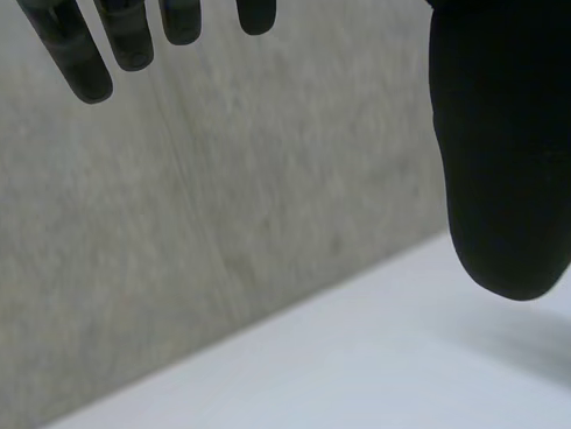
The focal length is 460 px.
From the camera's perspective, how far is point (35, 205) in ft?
2.004

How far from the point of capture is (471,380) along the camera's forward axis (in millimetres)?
505

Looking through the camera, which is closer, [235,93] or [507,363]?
[507,363]

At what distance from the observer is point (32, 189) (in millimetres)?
608

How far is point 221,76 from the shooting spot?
710mm

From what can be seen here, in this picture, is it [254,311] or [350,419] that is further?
[254,311]

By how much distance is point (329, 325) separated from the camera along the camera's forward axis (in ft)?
2.279

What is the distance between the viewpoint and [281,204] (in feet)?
2.522

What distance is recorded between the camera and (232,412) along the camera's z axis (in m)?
0.561

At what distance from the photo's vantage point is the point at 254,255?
754 millimetres

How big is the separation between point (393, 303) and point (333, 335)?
11.0cm

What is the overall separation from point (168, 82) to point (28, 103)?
0.635 feet

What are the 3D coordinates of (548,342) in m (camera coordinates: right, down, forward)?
(0.310, 0.151, 0.552)

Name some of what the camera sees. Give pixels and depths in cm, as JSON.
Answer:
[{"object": "grey wall", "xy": [129, 244], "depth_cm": 66.8}]

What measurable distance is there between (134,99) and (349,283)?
1.534 feet

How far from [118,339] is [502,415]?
0.506m

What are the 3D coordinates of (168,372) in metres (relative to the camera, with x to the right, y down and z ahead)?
(-0.176, 0.237, 0.687)

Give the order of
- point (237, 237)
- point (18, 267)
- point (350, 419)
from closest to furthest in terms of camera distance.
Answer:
point (350, 419)
point (18, 267)
point (237, 237)
